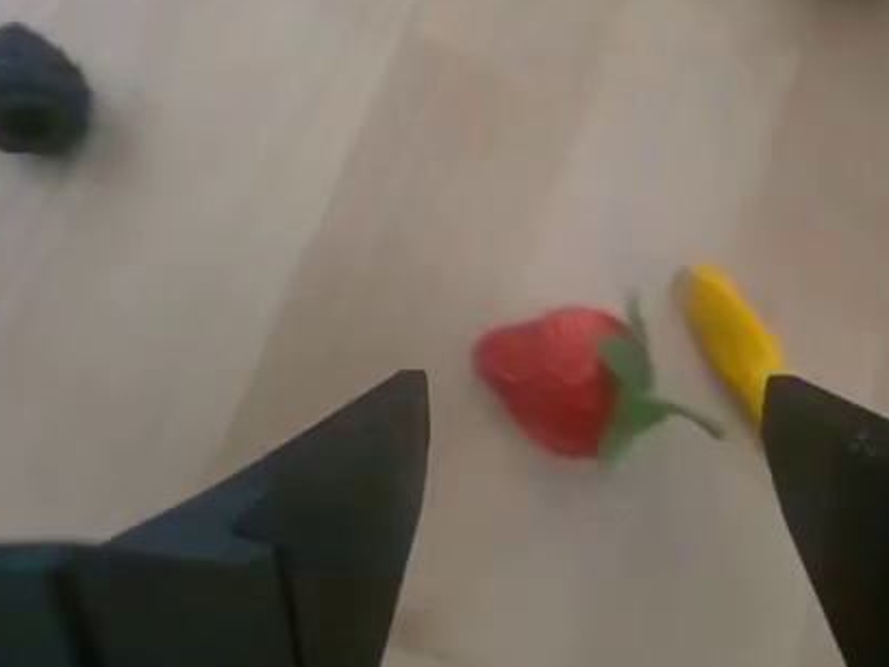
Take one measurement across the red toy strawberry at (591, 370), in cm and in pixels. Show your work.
Physical size ≈ 3.3 cm
Endpoints: (579, 307), (609, 456)
Size in the image = sqrt((609 - 579)^2 + (456 - 307)^2) = 152 px
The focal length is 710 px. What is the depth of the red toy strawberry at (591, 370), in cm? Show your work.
Depth = focal length * physical size / size in the image = 710 * 3.3 / 152 = 15.4 cm
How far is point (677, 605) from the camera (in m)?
0.16
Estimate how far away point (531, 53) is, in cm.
17.3
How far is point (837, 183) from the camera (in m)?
0.18
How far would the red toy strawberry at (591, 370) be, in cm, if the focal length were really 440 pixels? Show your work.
Depth = focal length * physical size / size in the image = 440 * 3.3 / 152 = 9.6 cm
